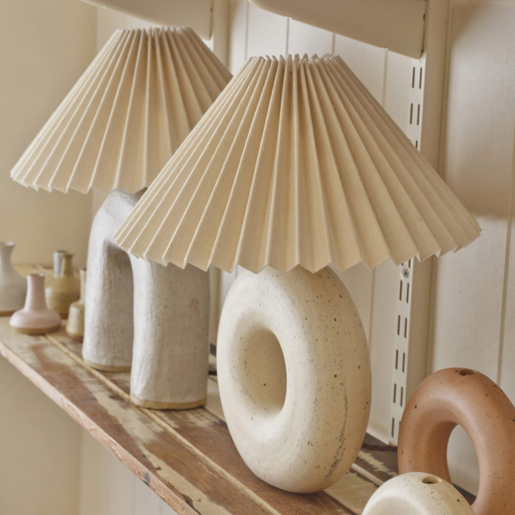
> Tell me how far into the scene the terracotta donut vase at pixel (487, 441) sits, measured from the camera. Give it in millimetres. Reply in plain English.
Along the camera's viewing axis, the terracotta donut vase at pixel (487, 441) is 1376 millimetres out.
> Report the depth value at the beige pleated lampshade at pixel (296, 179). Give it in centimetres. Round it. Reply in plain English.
The camera is separated from the beige pleated lampshade at pixel (296, 179) by 141 centimetres.
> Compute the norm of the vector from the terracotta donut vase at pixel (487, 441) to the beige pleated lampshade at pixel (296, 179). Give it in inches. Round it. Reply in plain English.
The estimated distance from the beige pleated lampshade at pixel (296, 179) to the terracotta donut vase at pixel (487, 441) is 13 inches.
